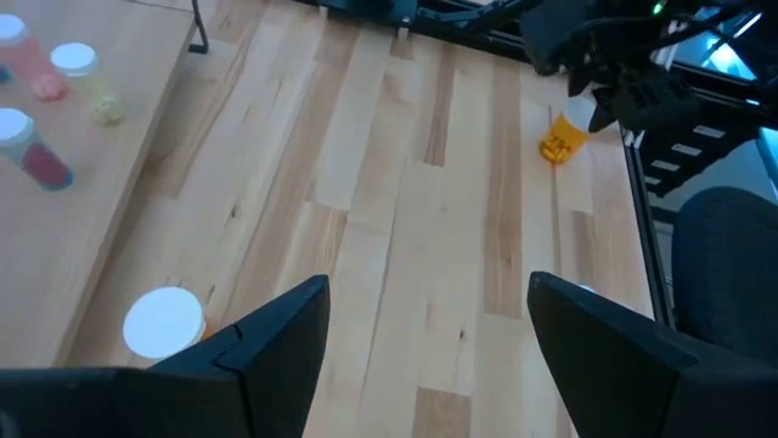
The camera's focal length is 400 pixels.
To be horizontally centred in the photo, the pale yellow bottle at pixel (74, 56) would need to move right.
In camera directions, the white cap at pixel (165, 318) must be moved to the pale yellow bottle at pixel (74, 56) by 3.3 inches left, 7.0 inches up and 1.2 inches forward.
